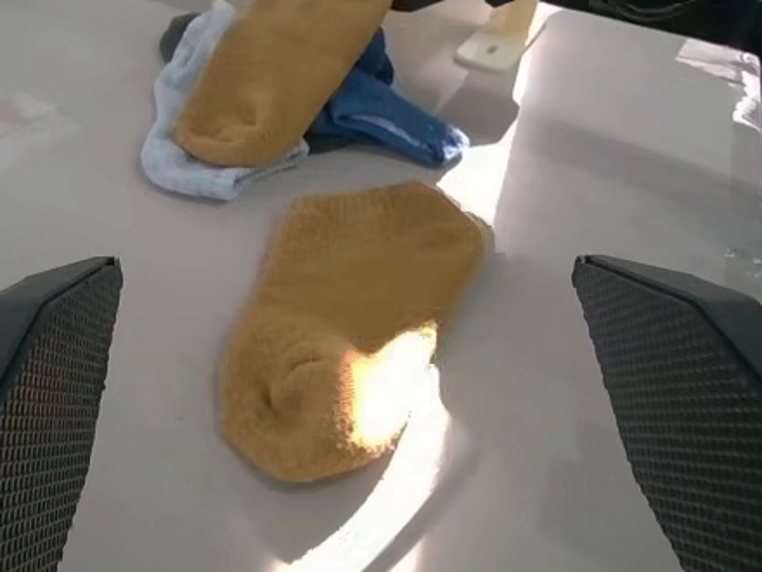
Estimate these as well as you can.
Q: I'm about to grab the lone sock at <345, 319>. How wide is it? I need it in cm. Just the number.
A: 8.0
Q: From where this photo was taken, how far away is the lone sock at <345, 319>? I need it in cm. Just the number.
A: 28.2
